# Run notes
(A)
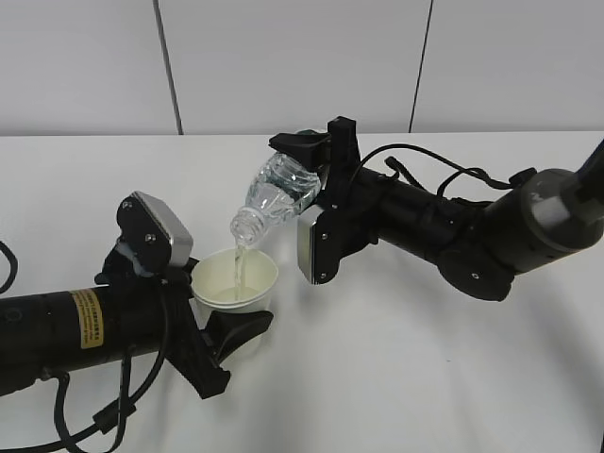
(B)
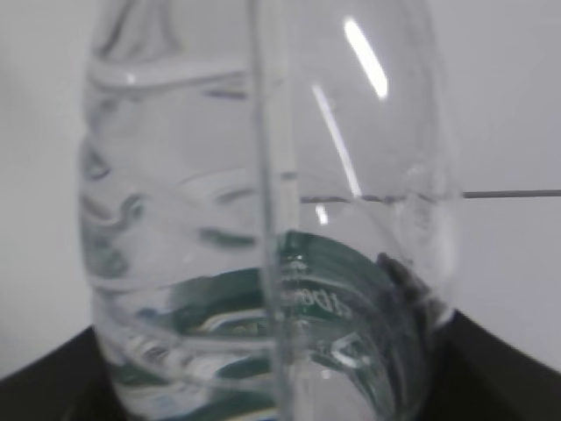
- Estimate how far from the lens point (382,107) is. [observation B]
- Depth: 333 mm.
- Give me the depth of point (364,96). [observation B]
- About 335 mm.
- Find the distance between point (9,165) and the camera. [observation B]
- 237 mm, roughly.
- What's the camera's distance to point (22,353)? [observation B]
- Somewhere near 236 mm.
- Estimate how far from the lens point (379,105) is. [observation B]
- Close to 333 mm.
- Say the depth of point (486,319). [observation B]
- Point (486,319) sits about 327 mm away.
